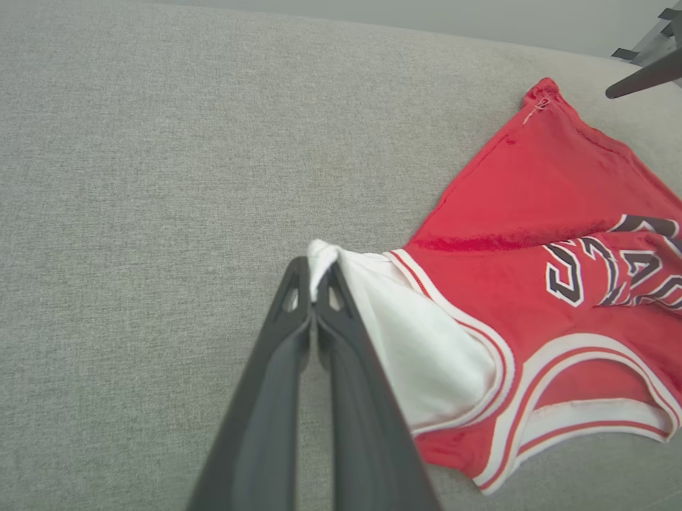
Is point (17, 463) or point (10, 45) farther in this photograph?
point (10, 45)

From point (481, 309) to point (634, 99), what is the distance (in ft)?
1.431

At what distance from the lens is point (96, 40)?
258 mm

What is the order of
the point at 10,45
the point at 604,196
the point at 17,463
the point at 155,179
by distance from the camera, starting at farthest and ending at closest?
1. the point at 604,196
2. the point at 10,45
3. the point at 155,179
4. the point at 17,463

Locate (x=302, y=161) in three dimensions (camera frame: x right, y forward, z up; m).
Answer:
(-0.027, 0.247, 0.068)

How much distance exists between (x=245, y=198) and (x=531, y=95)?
0.311m

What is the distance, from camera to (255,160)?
0.776 feet

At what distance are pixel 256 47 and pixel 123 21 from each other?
123 mm

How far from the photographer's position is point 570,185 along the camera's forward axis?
31.0cm

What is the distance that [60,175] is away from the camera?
194 mm

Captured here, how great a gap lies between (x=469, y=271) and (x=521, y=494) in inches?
5.12

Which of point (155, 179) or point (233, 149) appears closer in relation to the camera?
point (155, 179)

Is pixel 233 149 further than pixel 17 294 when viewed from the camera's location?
Yes

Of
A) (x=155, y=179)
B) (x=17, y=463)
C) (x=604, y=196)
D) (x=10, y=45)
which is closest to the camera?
(x=17, y=463)

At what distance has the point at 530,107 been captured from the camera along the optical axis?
0.343 metres

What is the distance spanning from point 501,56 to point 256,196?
374 mm

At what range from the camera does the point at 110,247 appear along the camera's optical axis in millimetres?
185

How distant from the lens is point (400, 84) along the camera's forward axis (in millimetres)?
323

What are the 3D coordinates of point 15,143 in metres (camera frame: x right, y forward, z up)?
(-0.212, 0.195, 0.073)

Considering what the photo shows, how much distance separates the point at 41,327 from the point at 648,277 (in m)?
0.387

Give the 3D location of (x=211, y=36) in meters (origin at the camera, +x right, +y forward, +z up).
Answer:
(-0.117, 0.294, 0.200)

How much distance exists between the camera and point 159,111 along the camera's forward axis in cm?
23.4

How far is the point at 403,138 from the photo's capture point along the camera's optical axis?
0.939 ft
